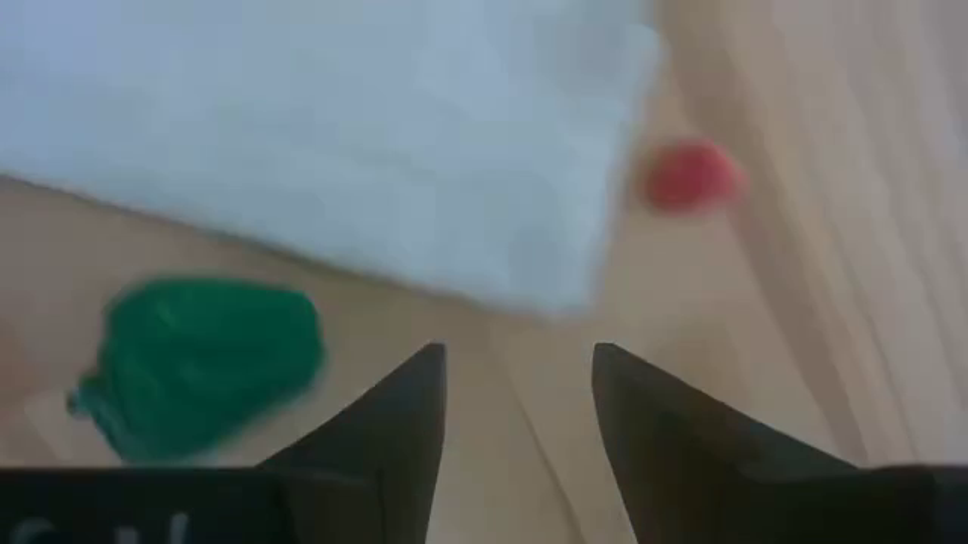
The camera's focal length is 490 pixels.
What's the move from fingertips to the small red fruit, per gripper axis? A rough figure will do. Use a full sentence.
Using the gripper's own axes, the move from the fingertips to the small red fruit is 3 inches to the right, 1 inch up and 3 inches forward.

